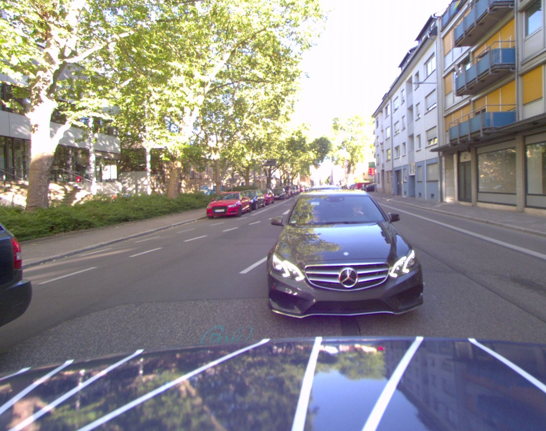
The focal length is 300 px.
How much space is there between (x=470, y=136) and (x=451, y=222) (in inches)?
175

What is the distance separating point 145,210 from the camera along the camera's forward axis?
16.1 meters

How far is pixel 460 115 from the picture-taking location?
16.6 metres

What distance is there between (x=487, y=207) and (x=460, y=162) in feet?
13.3

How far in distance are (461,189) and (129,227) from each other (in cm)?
1833

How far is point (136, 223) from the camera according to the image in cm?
1523

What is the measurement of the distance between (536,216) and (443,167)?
31.0 feet

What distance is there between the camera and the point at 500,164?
1471cm

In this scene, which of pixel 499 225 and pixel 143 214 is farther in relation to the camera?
pixel 143 214

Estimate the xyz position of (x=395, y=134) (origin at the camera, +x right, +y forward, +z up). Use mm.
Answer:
(14675, 33003, 9648)

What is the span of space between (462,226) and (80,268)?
12.1 m

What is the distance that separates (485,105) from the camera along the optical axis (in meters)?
13.7

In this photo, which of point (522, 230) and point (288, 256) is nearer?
point (288, 256)

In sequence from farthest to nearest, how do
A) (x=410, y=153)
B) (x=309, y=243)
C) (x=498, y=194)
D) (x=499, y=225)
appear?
1. (x=410, y=153)
2. (x=498, y=194)
3. (x=499, y=225)
4. (x=309, y=243)

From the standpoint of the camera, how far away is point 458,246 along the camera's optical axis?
7.39 metres

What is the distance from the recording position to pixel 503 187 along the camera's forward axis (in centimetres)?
1482

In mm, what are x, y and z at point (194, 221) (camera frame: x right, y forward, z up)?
(-3911, 16582, -221)

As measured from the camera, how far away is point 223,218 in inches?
711

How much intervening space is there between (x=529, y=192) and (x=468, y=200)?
518 centimetres

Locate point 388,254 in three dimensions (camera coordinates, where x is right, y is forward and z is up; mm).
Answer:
(1372, 3367, -455)

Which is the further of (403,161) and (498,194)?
(403,161)

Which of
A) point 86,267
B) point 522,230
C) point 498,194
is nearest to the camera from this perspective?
point 86,267

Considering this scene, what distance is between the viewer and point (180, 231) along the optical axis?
13.5m
